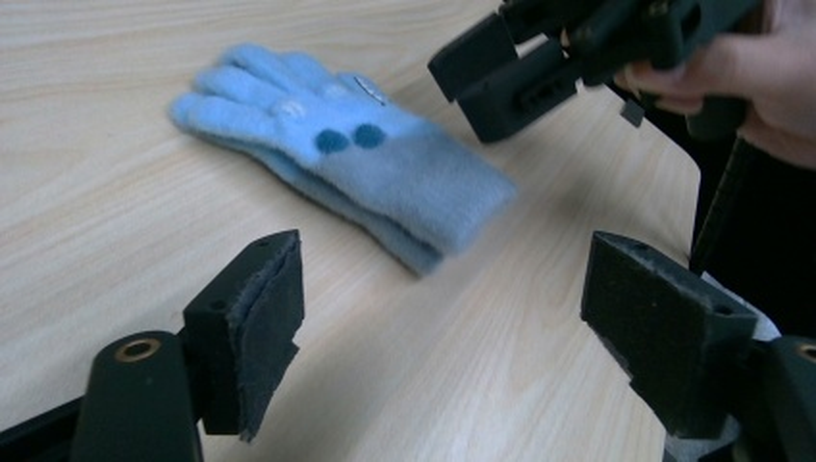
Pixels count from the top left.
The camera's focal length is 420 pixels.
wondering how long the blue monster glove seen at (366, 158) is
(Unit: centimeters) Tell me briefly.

around 12.8 cm

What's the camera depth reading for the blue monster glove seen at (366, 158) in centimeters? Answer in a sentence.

The blue monster glove seen at (366, 158) sits about 16.3 cm away.

